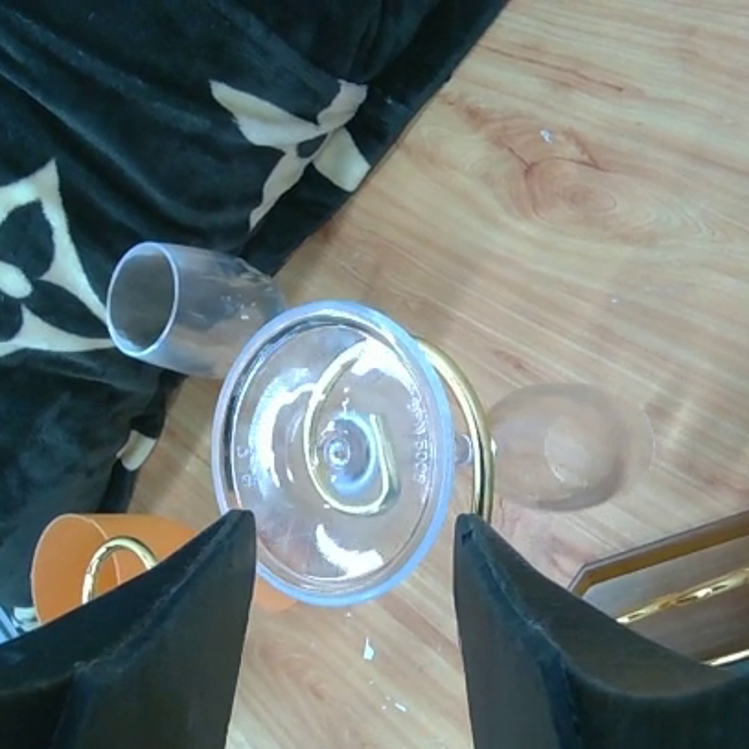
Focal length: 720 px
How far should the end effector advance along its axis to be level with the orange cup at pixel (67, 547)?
Along the tool axis, the orange cup at pixel (67, 547) sits beyond the tool tip by 146mm.
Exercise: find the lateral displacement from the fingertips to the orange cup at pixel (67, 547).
The left/right gap between the gripper fingers and the orange cup at pixel (67, 547) measures 184mm to the left.
